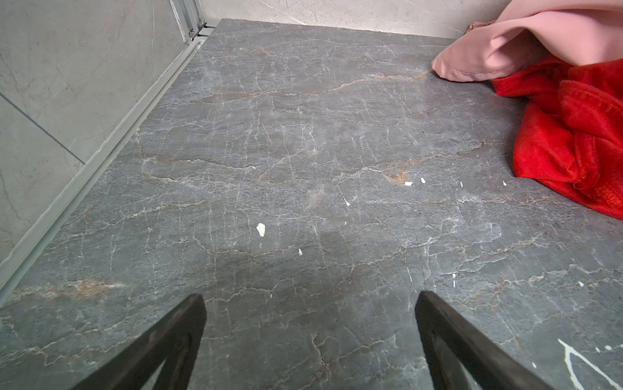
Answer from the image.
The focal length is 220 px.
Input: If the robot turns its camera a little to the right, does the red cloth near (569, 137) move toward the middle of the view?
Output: yes
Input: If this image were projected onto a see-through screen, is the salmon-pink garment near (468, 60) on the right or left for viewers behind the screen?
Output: left
